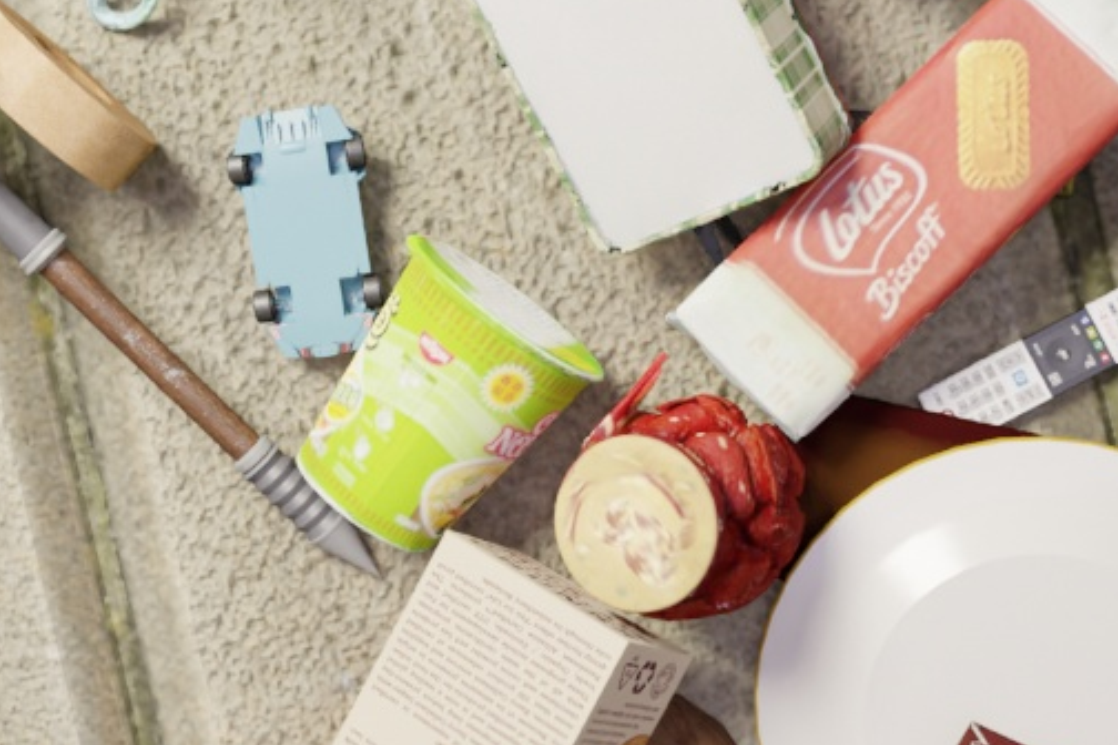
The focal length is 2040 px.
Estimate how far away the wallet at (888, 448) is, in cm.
86.6
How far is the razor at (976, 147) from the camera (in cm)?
86.5
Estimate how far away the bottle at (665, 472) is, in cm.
83.1
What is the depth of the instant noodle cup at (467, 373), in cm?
85.5
